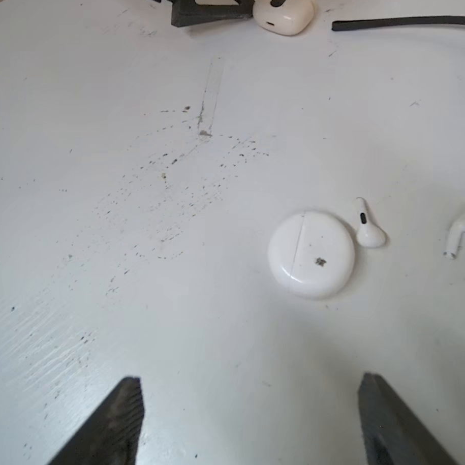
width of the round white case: 4.9 cm.
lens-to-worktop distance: 22.7 cm.
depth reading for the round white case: 19.0 cm.
